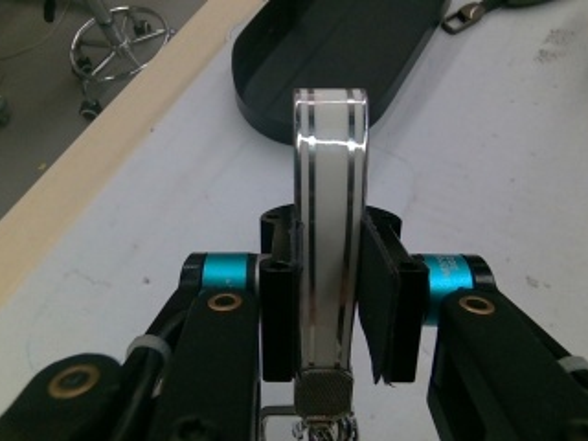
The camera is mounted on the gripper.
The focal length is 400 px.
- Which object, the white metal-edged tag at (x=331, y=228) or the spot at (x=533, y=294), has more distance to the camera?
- I'd go with the spot at (x=533, y=294).
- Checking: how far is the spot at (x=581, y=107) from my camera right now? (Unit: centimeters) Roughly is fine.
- The depth is 34 centimeters.
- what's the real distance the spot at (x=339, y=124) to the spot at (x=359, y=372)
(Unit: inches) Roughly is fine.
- Looks like 9 inches.
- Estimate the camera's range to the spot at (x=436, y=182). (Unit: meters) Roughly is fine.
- It's 0.32 meters away.
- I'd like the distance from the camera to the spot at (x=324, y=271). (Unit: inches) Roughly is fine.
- About 4 inches.
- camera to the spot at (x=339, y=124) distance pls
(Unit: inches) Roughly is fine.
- Estimated at 4 inches.
